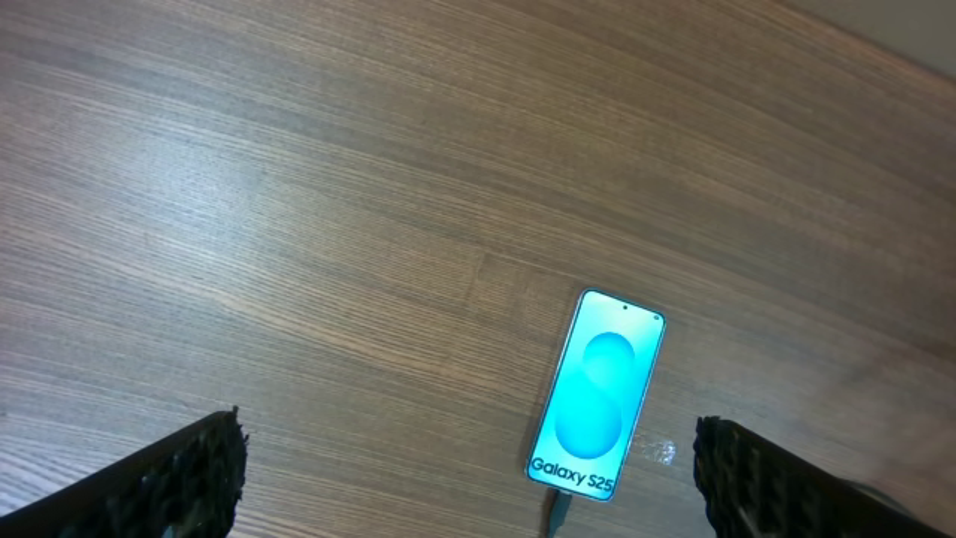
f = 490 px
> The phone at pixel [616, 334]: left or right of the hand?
Right.
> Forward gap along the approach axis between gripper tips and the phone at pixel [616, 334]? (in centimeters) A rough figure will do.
23 cm.
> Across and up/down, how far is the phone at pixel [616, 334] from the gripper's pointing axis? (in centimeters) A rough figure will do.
Right 10 cm; down 13 cm.
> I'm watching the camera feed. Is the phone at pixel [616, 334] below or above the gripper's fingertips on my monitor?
Above.
